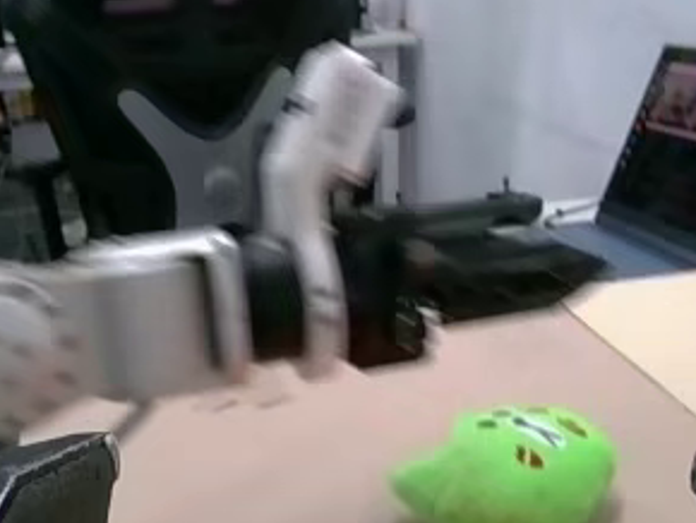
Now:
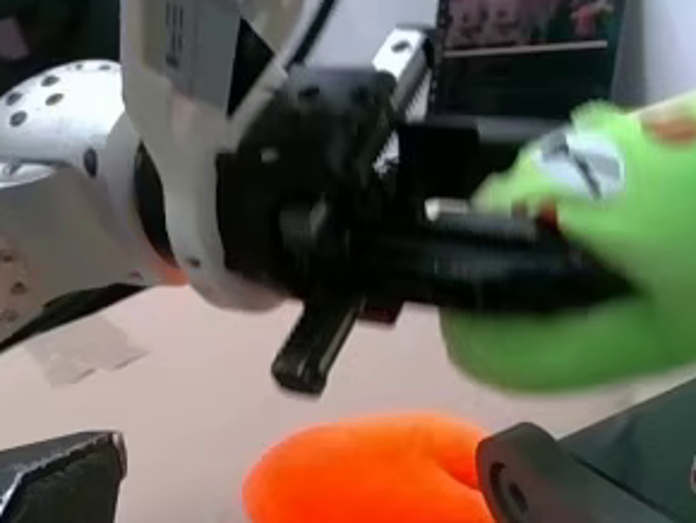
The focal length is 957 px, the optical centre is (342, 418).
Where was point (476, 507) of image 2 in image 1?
out of view
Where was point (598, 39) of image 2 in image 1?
out of view
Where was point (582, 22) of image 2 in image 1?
out of view
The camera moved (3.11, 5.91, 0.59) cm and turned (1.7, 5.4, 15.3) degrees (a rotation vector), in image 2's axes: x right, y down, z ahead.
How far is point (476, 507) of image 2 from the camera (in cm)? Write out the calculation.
Match in image 1: out of view, so can't triangulate
Depth ≈ 30.6 cm
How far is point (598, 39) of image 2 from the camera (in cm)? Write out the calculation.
Match in image 1: out of view, so can't triangulate
Depth ≈ 95.2 cm
